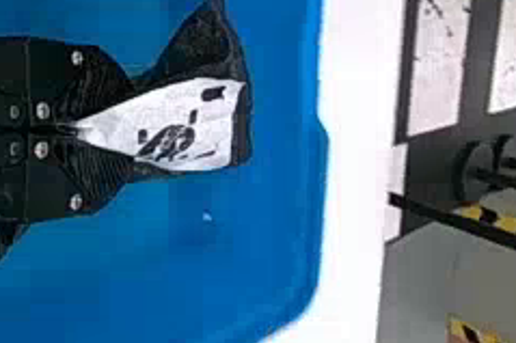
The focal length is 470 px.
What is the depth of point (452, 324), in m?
2.50
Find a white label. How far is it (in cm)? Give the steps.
Position in the image: (167, 126)
Endpoints: (74, 125), (232, 125)
Size in pixels = 232 − 74 = 158 px
Real size ≈ 6.0 cm
Distance from the camera = focal length × real size ÷ size in pixels = 470 × 6.0 ÷ 158 = 17.8 cm
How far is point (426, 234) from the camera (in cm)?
216.0
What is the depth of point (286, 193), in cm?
28.6
